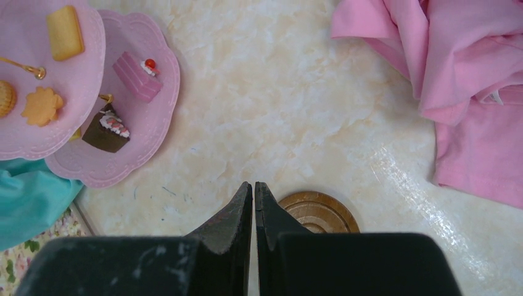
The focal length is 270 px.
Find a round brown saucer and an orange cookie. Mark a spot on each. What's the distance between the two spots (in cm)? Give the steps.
Round brown saucer: pixel (322, 214), depth: about 29.1 cm
Orange cookie: pixel (44, 103), depth: about 27.5 cm
Difference in the image plane: about 31.6 cm
Depth difference = 29.1 - 27.5 = 1.6 cm
Straight-line distance = sqrt(difference in the image plane^2 + depth difference^2) = sqrt(31.6^2 + 1.6^2) = 31.6 cm
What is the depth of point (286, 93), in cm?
32.5
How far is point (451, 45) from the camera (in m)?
0.20
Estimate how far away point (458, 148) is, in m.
0.26
